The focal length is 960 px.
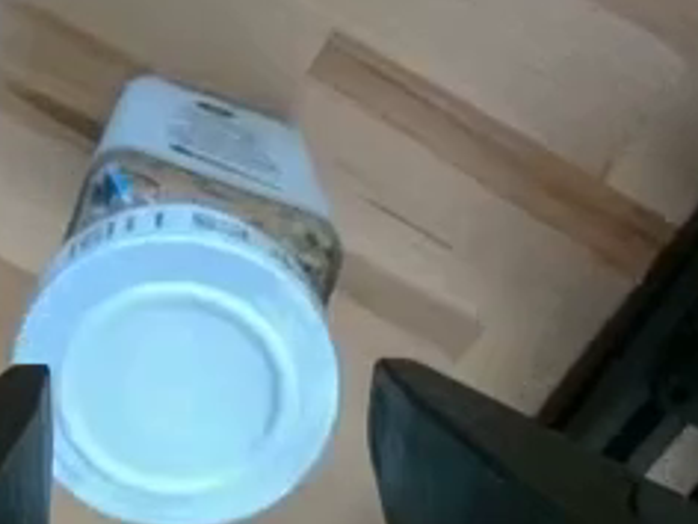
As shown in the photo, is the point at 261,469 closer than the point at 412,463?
No

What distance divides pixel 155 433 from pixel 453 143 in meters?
0.125

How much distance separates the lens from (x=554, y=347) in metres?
0.254

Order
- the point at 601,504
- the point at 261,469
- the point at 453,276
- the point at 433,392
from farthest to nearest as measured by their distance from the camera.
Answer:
the point at 453,276, the point at 261,469, the point at 433,392, the point at 601,504

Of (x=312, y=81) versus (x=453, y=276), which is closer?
(x=312, y=81)

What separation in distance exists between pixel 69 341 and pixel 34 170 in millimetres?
110

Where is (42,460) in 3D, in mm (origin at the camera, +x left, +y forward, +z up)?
(30, 90, -19)

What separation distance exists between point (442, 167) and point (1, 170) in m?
0.104

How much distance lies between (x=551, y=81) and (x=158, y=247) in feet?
0.441

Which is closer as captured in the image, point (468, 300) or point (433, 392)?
point (433, 392)

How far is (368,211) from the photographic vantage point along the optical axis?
0.235 meters

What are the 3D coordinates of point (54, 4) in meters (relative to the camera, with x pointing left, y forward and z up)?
(0.066, 0.209, 0.058)

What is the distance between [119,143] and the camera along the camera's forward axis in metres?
0.154

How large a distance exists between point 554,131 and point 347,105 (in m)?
0.048

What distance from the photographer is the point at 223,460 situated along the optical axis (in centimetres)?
13.2

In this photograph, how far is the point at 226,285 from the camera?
124 mm

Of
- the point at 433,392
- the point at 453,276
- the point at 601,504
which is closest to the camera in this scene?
the point at 601,504

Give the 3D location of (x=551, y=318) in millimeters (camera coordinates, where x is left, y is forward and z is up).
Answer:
(-48, 251, -14)

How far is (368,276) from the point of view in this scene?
241 mm

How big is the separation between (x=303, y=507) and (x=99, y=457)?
0.463 ft

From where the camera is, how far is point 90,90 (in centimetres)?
21.7

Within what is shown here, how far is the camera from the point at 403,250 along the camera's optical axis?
0.788 feet

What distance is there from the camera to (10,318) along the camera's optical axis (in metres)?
0.233
